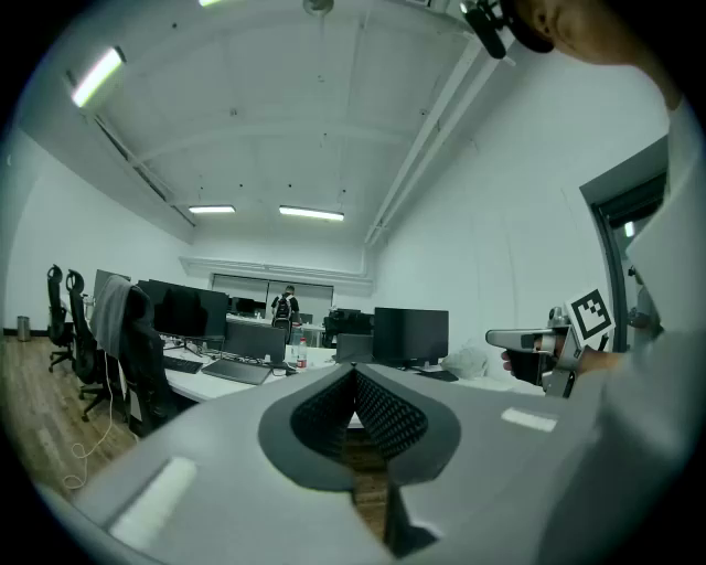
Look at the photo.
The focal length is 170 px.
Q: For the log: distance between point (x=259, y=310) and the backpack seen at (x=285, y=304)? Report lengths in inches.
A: Estimated: 61 inches.
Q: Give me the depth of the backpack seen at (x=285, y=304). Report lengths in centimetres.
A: Close to 295 centimetres.
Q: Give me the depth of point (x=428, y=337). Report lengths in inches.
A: It's about 44 inches away.
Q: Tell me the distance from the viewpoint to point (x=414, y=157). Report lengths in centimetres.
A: It's 150 centimetres away.
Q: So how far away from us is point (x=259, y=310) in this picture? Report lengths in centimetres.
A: 395 centimetres from the camera.
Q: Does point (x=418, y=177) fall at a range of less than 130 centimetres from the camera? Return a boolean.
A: False
